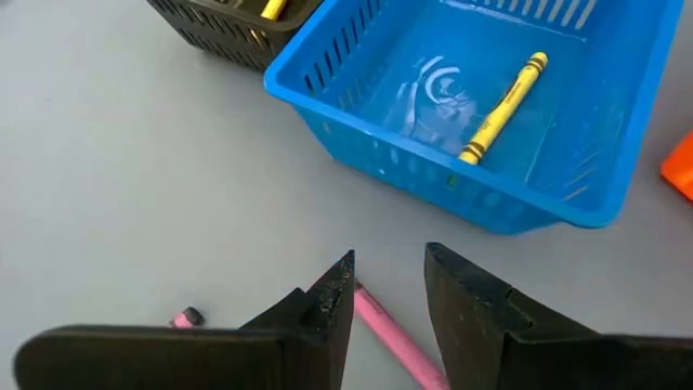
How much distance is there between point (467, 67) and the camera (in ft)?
0.603

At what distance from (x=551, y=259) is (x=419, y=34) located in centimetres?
13.6

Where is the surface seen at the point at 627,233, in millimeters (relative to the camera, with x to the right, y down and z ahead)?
(114, 14, 142)

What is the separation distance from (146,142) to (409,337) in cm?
16.1

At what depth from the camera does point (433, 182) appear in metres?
0.126

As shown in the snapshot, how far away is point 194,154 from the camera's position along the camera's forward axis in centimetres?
17.7

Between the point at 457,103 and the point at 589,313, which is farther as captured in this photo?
the point at 457,103

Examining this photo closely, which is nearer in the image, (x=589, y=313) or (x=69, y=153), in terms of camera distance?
(x=589, y=313)

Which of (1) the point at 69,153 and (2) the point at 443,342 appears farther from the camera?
(1) the point at 69,153

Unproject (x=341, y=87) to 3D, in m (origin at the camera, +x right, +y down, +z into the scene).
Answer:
(-0.003, -0.049, 0.155)

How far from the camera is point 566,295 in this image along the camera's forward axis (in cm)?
13.5

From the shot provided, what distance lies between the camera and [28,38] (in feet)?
0.738

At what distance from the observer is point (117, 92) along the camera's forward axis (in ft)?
0.654

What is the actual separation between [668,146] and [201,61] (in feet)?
0.795

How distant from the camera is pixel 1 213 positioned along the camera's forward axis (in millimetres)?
172

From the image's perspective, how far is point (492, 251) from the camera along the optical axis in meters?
0.144

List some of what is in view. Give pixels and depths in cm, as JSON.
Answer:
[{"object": "pink crayon", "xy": [390, 330], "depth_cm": 12.9}, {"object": "blue tray", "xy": [357, 130], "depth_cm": 10.8}]

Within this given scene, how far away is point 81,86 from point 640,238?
0.295 meters
